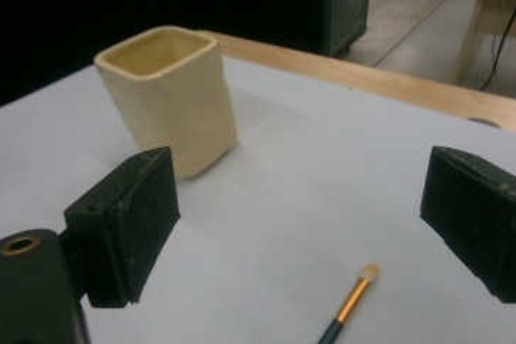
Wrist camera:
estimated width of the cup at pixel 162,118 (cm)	9.6
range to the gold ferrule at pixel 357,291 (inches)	8.1
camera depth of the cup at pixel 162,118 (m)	0.244
